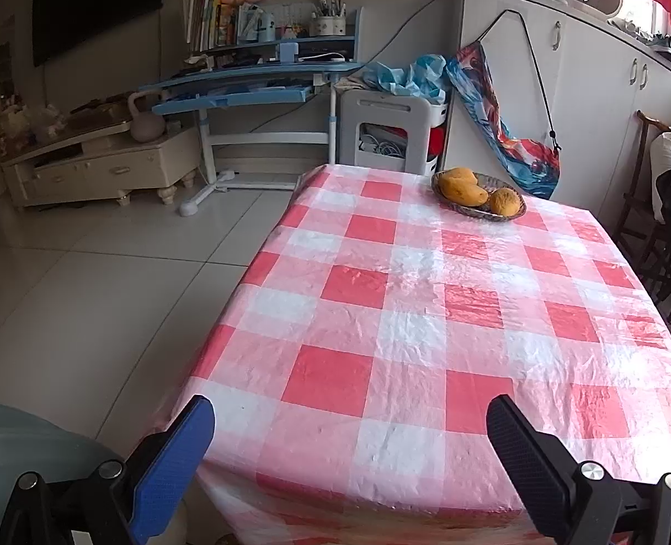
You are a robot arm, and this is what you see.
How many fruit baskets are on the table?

One.

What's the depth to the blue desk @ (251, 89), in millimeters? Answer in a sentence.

The blue desk @ (251, 89) has a depth from the camera of 960mm.

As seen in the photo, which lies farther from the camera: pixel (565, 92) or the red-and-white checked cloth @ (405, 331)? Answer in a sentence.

Comparing how far pixel (565, 92) and the red-and-white checked cloth @ (405, 331) are from the camera, the farther is pixel (565, 92).

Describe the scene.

A table with a shiny red-and-white checked cover stands in a tiled room, with a basket of yellow fruit near its far edge. Behind it are a blue desk with books, a grey plastic stool, white cabinets with a colourful bag hanging in front, and a low cream cabinet to the left. Two dark gripper fingers show at the bottom of the view.

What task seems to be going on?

The gripper is open and empty over the near side of the table, perhaps about to reach for the fruit, but the task isn't clear.

